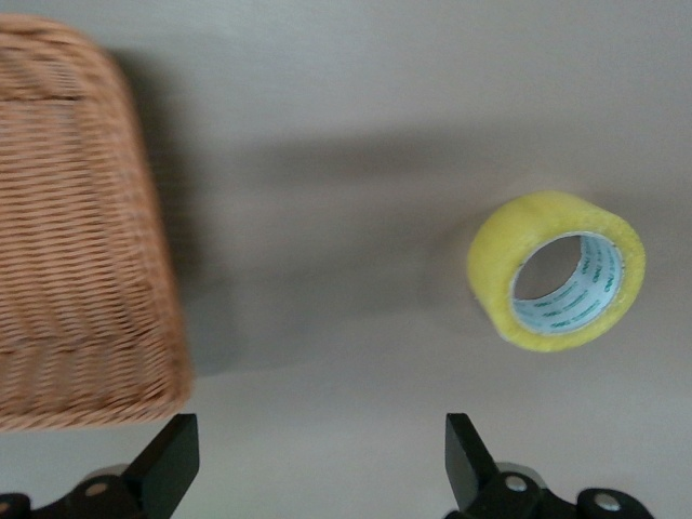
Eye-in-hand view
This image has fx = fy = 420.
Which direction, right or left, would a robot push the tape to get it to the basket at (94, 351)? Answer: left
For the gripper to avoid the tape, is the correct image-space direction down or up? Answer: down
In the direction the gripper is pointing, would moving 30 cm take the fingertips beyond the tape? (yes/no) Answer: yes
